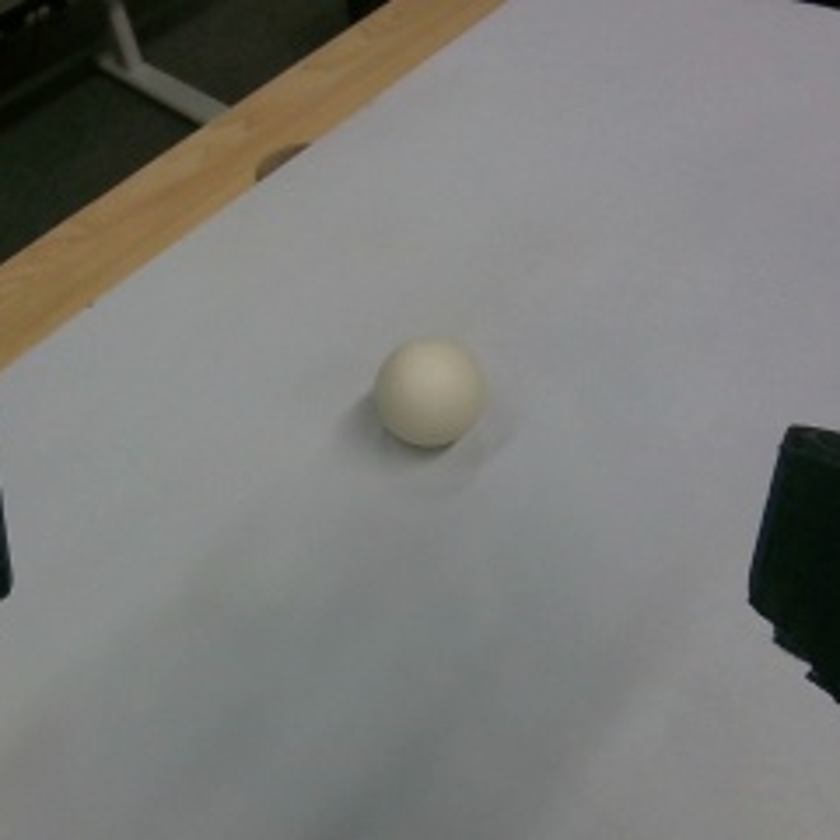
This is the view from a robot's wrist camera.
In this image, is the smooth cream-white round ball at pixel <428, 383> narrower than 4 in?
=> Yes
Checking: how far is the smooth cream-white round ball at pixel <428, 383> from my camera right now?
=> 266 mm
